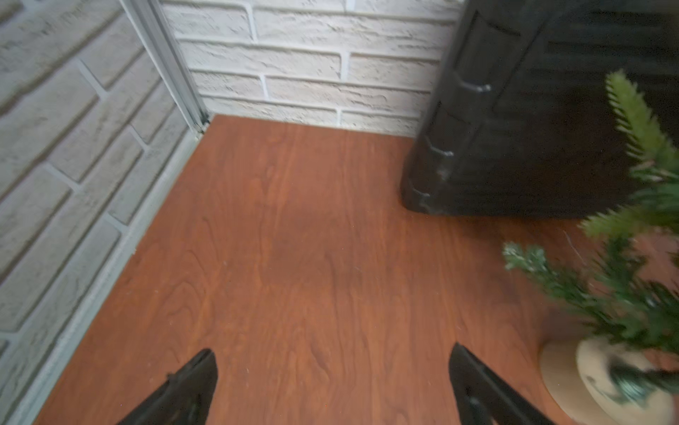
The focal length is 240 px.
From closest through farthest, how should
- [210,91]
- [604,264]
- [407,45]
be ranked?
[604,264] < [407,45] < [210,91]

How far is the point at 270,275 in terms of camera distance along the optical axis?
0.307m

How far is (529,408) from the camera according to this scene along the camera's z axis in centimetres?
6.4

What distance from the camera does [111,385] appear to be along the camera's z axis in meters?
0.249

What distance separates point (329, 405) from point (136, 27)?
511 millimetres

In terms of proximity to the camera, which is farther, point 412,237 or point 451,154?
point 412,237

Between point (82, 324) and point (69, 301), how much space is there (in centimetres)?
3.8

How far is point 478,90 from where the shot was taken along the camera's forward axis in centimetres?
19.1

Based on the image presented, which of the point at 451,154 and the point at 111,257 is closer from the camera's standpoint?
the point at 451,154

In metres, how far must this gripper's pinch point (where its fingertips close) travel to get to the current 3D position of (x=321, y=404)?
0.195

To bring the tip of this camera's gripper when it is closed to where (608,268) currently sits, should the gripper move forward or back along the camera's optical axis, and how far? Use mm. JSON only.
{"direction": "forward", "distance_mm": 61}

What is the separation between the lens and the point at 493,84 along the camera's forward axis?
18.4 cm

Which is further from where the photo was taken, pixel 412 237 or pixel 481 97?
pixel 412 237

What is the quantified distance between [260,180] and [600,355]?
0.439m

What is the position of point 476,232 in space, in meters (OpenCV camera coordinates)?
(0.202, 0.018, 0.340)

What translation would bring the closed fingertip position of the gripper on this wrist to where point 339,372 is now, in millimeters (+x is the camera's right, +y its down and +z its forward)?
(6, 104, 161)

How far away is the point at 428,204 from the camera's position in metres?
0.313

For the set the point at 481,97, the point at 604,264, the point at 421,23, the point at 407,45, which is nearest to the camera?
the point at 604,264

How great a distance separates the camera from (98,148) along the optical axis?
30.9 centimetres

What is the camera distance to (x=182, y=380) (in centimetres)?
7.6

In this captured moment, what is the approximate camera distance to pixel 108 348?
0.267 meters

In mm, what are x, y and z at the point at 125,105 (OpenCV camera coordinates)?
(-293, -150, 333)

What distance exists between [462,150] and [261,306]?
10.79 inches

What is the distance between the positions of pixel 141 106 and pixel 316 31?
28.2 cm

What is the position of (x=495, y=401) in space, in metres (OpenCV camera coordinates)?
(0.046, 0.048, 0.067)

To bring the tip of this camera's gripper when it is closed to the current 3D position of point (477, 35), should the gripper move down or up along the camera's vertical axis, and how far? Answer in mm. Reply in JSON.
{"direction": "up", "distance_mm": 175}

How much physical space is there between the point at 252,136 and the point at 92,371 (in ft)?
1.178
